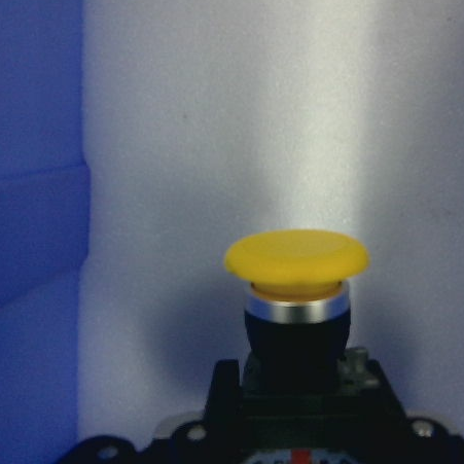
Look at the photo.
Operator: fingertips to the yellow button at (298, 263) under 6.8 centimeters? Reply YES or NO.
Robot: YES
